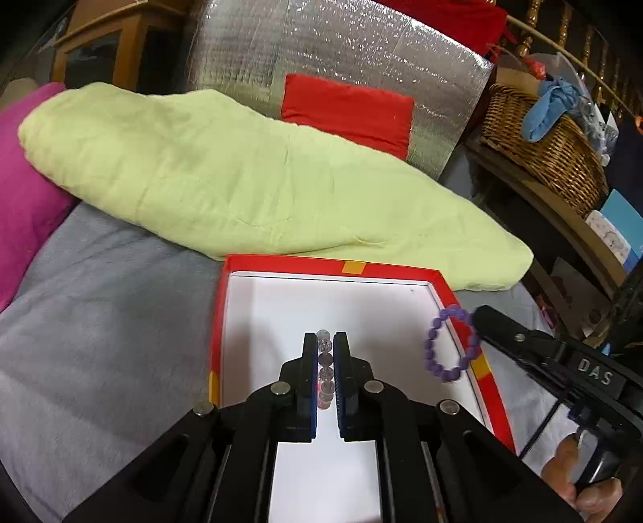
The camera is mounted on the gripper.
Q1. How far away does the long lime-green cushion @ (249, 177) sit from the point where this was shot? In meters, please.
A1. Around 0.251m

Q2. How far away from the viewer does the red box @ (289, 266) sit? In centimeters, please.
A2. Around 25.7cm

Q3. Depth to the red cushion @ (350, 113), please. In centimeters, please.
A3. Around 60.7cm

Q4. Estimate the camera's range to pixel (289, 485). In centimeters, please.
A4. Around 12.6cm

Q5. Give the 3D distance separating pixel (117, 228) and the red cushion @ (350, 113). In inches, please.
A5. Around 25.9in

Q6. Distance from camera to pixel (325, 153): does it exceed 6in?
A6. Yes

